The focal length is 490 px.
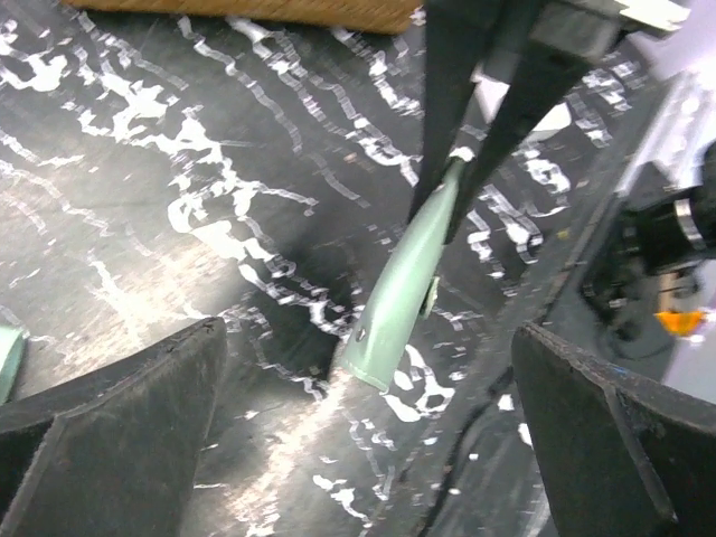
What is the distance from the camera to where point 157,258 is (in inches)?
10.98

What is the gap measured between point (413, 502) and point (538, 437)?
0.677ft

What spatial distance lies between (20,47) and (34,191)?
3.53 inches

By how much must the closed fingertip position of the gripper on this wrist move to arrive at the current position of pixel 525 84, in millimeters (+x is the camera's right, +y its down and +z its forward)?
(52, -80, 8)

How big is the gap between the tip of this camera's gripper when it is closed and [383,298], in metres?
0.050

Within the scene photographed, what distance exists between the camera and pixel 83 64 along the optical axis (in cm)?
29.4

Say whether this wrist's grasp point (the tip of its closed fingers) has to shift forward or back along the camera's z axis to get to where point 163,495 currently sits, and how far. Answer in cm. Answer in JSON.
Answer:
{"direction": "back", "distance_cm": 4.1}

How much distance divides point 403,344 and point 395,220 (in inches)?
6.34

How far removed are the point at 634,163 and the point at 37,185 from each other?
1.703 ft

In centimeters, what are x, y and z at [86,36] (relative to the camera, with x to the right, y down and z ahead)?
(-16.5, -14.2, 29.9)

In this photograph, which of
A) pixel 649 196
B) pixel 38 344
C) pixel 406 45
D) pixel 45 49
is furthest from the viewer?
pixel 649 196

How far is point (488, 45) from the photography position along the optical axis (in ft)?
0.494

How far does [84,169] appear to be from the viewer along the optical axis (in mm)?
277

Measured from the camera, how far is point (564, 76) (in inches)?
5.78

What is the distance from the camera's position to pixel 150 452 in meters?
0.102

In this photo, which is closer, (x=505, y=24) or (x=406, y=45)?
(x=505, y=24)

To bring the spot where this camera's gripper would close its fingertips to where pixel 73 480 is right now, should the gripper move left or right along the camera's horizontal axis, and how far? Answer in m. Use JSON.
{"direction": "left", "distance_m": 0.048}

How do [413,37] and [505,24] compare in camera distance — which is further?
[413,37]

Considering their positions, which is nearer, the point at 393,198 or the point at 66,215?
the point at 66,215

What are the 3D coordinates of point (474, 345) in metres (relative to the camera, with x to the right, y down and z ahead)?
(0.085, 0.056, 0.348)

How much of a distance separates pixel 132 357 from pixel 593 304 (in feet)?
1.272

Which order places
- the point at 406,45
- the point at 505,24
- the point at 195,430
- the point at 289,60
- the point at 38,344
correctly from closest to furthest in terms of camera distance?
the point at 195,430, the point at 505,24, the point at 38,344, the point at 289,60, the point at 406,45

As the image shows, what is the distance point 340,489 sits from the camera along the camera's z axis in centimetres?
28.2

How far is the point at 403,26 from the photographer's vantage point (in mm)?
387

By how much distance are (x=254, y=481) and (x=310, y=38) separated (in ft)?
1.012

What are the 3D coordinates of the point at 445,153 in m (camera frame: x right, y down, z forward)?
(0.036, -0.047, 0.197)

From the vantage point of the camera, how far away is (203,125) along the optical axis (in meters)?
0.313
